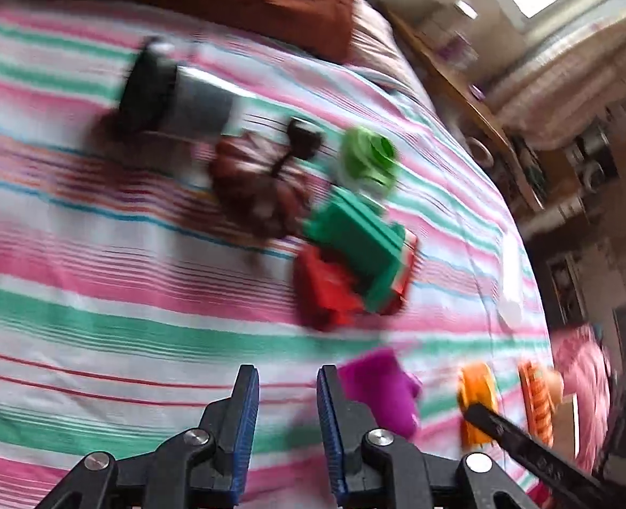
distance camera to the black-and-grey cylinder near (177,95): 13.1 cm
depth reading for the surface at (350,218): 18.2 cm
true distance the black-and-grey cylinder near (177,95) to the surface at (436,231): 26.6 cm
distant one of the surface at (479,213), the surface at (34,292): the surface at (479,213)
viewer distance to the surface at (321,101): 28.7 cm
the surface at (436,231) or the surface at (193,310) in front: the surface at (193,310)
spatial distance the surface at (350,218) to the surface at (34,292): 15.9 cm
